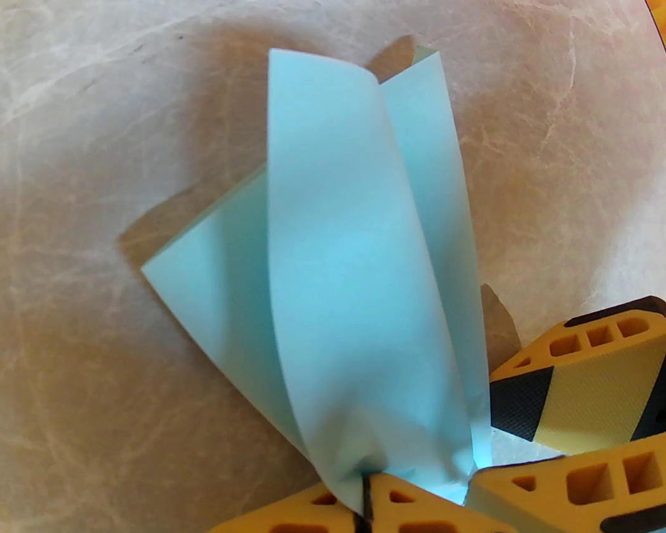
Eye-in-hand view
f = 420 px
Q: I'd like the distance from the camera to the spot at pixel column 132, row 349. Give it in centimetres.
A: Approximately 7.1 cm
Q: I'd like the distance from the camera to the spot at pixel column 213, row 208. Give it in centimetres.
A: Approximately 7.6 cm
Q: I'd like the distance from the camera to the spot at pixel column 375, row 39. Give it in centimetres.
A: Approximately 9.8 cm
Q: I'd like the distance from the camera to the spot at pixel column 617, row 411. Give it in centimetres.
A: Approximately 10.2 cm
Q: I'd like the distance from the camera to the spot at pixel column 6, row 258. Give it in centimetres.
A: Approximately 5.8 cm
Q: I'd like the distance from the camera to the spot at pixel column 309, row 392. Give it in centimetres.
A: Approximately 7.5 cm
